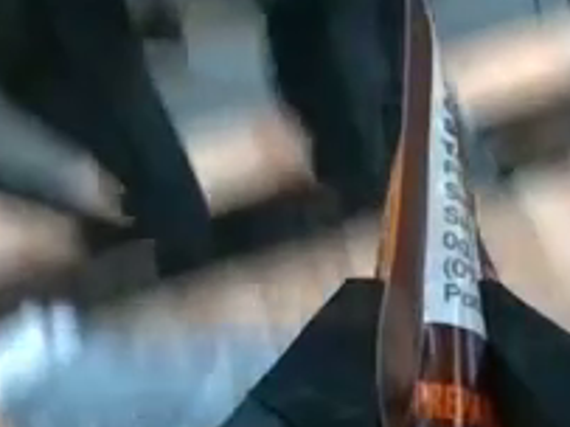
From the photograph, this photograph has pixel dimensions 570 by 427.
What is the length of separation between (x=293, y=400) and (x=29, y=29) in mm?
170

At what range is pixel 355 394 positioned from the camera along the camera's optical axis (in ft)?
0.25

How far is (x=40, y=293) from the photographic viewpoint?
0.68 m

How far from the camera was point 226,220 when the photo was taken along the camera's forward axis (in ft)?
2.25

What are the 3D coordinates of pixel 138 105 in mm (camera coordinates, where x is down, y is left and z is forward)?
(-27, 36, 230)

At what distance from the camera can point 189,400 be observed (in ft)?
1.78

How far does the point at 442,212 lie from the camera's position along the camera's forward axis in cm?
9.4

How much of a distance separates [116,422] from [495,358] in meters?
0.48

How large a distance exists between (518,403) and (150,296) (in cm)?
60.3

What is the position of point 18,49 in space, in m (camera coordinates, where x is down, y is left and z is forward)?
(-0.040, 0.065, 0.224)

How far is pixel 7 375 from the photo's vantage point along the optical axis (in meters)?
0.60

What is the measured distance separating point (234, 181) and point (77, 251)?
133mm

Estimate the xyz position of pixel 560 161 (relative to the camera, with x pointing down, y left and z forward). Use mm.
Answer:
(-39, -207, 669)

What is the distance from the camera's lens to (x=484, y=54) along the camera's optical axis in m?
0.79

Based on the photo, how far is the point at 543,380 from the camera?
7.8 cm

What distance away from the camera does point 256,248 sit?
2.167 ft
